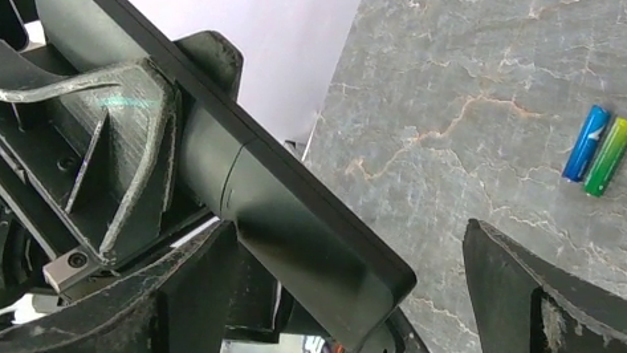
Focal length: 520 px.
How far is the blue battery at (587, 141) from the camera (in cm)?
27.6
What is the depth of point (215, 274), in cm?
12.8
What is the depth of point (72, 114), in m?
0.17
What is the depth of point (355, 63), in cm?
59.1
